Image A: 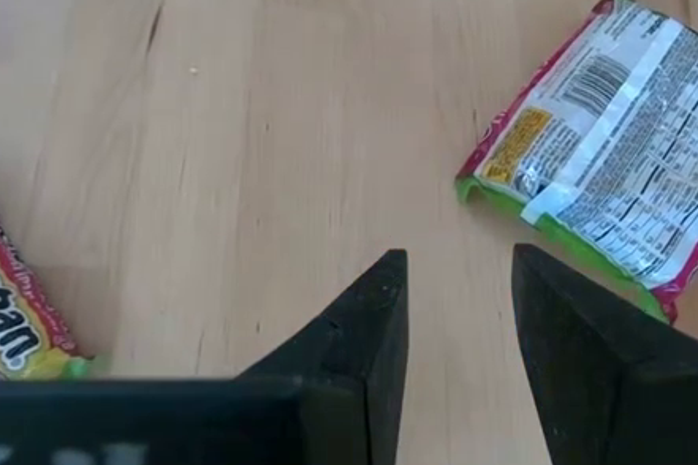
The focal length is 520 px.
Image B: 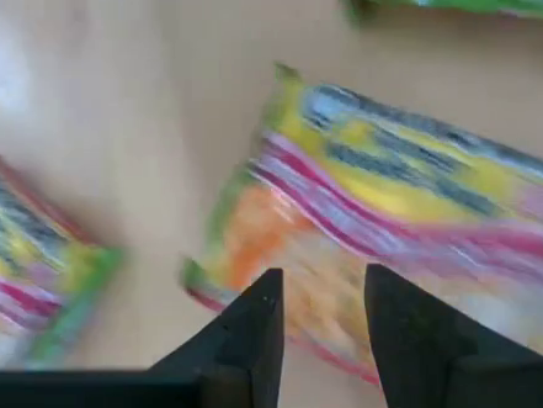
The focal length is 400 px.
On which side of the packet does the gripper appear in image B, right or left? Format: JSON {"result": "right"}
